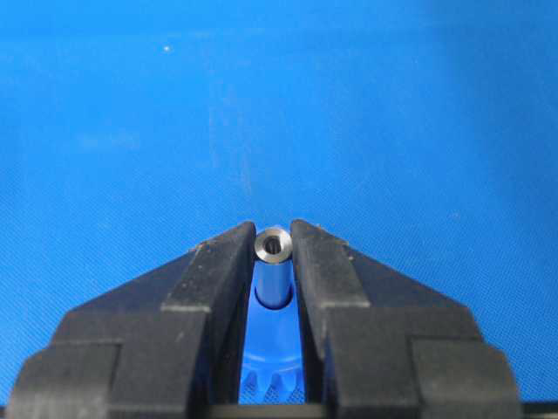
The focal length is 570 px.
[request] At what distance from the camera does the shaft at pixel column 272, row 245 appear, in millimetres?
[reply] The camera is 162 millimetres from the shaft at pixel column 272, row 245.
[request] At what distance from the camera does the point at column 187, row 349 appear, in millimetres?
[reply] The camera is 74 millimetres from the point at column 187, row 349.
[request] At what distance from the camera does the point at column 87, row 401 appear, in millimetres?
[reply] The camera is 66 millimetres from the point at column 87, row 401.
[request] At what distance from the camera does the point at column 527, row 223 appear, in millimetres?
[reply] The camera is 267 millimetres from the point at column 527, row 223.
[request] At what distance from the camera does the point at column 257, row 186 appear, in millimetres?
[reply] The camera is 263 millimetres from the point at column 257, row 186.
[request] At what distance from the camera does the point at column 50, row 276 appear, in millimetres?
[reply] The camera is 236 millimetres from the point at column 50, row 276.
